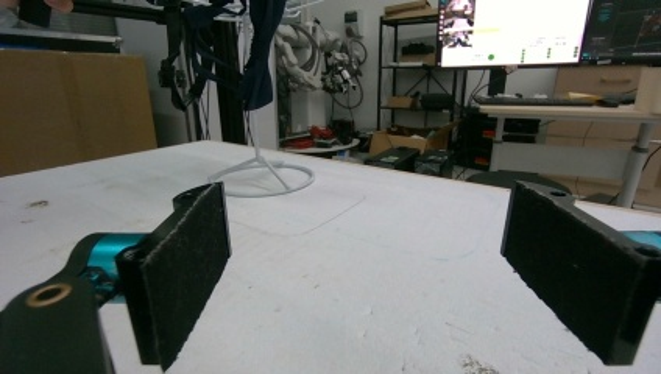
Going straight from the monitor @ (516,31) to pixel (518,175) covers 72 centimetres.
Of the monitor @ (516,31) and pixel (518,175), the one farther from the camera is the monitor @ (516,31).
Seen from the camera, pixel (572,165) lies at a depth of 164 centimetres.
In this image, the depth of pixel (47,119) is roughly 160 centimetres.
